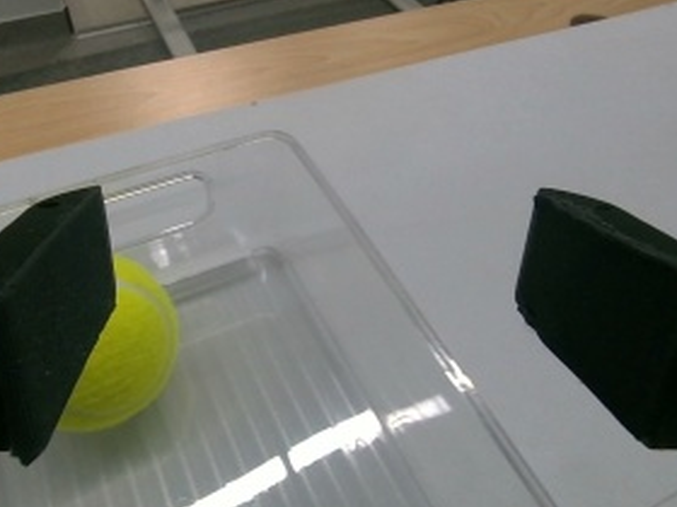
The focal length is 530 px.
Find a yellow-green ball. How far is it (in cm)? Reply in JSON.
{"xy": [122, 341], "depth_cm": 18.0}
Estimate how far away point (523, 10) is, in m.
0.492
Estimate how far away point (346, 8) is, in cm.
181.7
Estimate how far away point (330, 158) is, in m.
0.321
